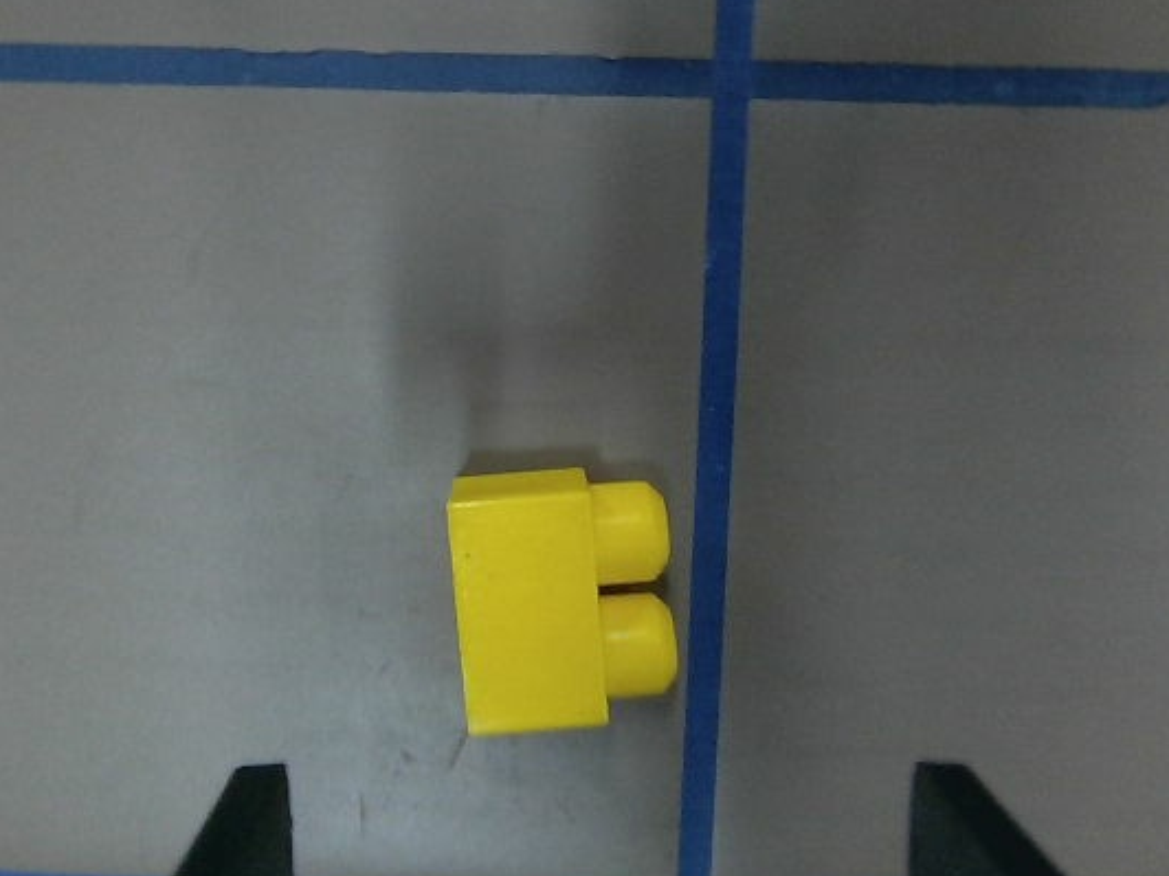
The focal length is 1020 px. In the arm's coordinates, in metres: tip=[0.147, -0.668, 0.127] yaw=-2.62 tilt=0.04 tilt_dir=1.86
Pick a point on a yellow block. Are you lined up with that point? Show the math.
Yellow block: pixel (550, 646)
Going straight down, the gripper lands at: (581, 583)
Error right in the picture ≈ -0.007 m
Error up in the picture ≈ -0.017 m
Picture right, in the arm's axes = (cos(yaw), sin(yaw)) = (cos(-2.62), sin(-2.62)) = (-0.867, -0.498)
Picture up, in the arm's axes = (-sin(yaw), cos(yaw)) = (0.498, -0.867)
Move = error right × picture right + error up × picture up = -0.007 × (-0.867, -0.498) + (-0.017) × (0.498, -0.867) = (-0.002, 0.018) m
New position = tip + move = (0.147, -0.668) + (-0.002, 0.018) = (0.145, -0.650) m
Distance to move = √((-0.002)² + 0.018²) = 0.018 m
Lined up (within 0.02 m)? 0.018 < 0.02, so yes
